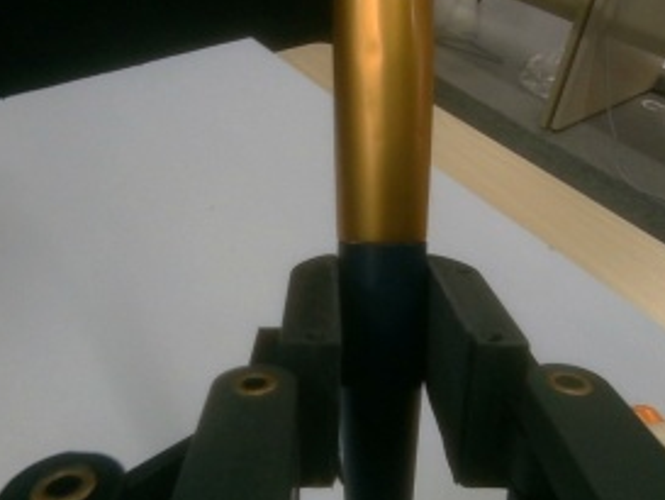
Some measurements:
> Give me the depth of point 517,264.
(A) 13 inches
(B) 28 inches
A
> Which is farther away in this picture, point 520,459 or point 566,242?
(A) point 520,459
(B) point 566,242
B
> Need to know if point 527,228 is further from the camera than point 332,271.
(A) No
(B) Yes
B
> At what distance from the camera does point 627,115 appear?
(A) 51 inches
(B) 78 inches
B
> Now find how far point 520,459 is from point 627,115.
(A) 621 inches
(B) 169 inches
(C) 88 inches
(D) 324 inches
C
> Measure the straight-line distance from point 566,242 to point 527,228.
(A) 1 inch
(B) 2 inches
A
